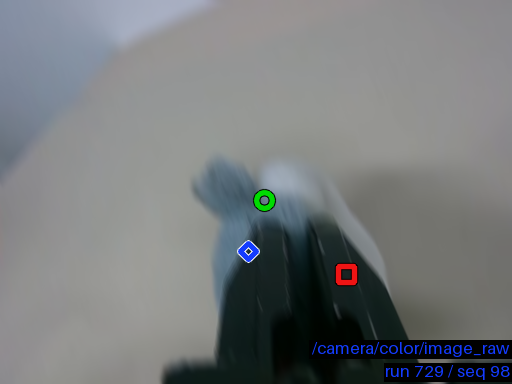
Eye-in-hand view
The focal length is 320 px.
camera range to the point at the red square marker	0.067m
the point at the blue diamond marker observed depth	0.075m
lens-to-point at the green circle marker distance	0.094m
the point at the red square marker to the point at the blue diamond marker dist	0.023m
